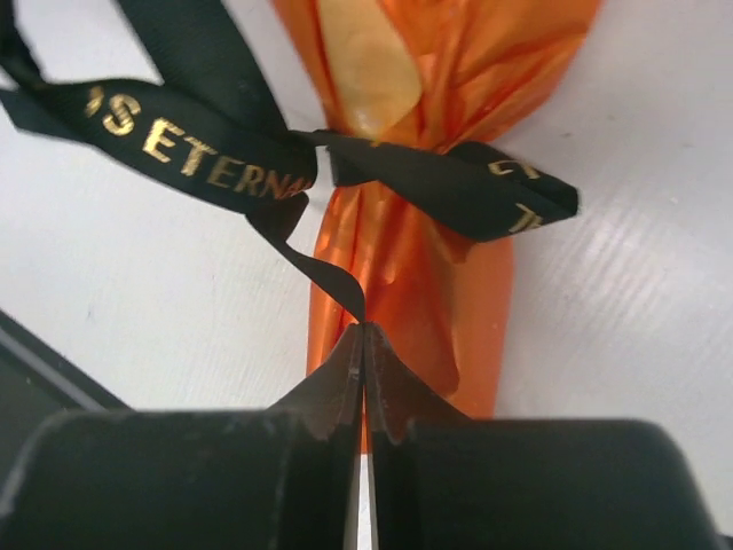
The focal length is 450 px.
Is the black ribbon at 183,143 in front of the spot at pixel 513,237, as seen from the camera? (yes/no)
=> yes
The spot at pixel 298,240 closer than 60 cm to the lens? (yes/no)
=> yes
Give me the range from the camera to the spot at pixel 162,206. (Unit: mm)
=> About 255 mm from the camera.
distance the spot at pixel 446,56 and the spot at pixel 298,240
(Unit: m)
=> Straight line: 0.121 m.
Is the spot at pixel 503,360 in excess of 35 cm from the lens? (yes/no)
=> no
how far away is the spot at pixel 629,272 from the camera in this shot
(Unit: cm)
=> 18.0 cm, roughly.
